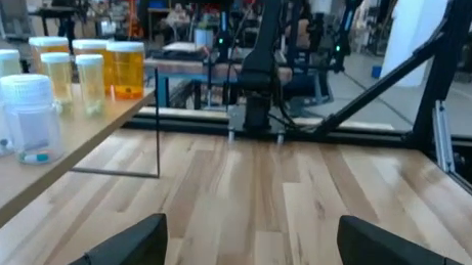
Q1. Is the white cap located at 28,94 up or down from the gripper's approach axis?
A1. It's up in the gripper's frame.

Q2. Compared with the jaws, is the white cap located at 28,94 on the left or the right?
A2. Confirmed: left.

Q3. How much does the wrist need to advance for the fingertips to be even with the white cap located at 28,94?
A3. The white cap located at 28,94: 141 millimetres.

